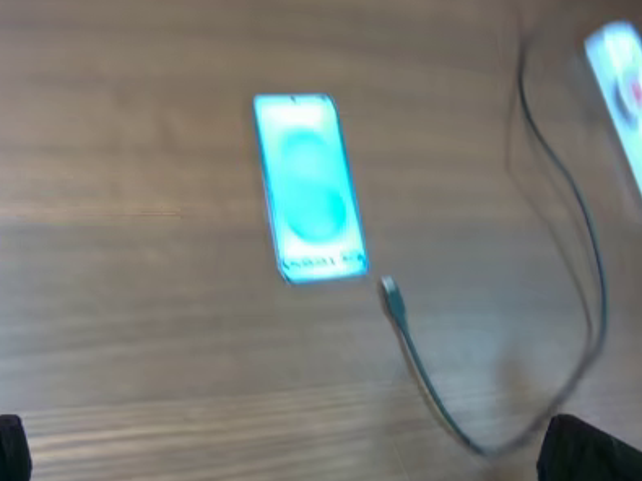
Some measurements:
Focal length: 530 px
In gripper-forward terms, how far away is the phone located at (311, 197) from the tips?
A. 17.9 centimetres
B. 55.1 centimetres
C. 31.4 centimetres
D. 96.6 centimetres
C
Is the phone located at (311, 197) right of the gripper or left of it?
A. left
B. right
B
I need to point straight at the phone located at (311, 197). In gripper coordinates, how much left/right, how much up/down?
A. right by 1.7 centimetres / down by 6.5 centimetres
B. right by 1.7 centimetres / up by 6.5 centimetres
A
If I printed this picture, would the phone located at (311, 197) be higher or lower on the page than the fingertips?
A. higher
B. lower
A
